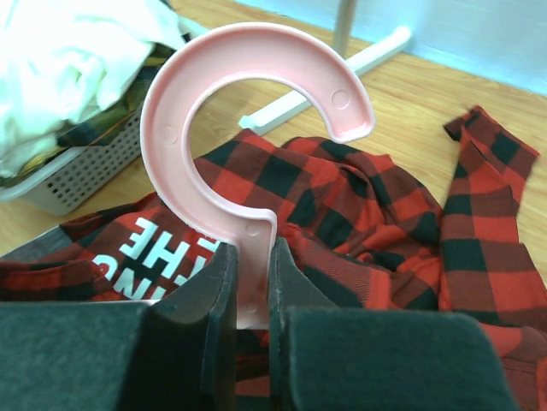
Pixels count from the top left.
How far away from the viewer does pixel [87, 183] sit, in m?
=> around 0.417 meters
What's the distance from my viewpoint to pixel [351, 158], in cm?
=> around 41.1 centimeters
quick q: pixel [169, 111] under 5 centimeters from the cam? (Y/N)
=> N
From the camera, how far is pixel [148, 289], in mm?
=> around 287 millimeters
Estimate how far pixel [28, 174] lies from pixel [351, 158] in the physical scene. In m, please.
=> around 0.354 meters
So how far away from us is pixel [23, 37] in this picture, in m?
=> around 0.347 meters
